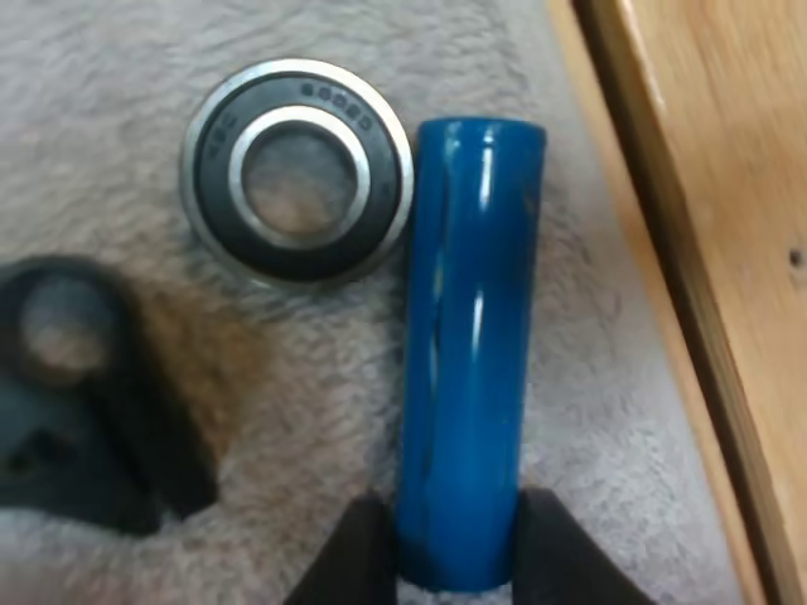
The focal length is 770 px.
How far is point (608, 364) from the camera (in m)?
0.116
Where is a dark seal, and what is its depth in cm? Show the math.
Position in the image: (213, 178)
Edge pixels: (181, 166), (413, 177)
Span in pixels = √((413 − 181)² + (177 − 166)²) = 232 px
Physical span ≈ 3.0 cm
Depth = focal length × physical span / span in pixels = 770 × 3.0 / 232 = 10.0 cm
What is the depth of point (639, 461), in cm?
11.9
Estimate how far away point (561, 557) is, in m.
0.072
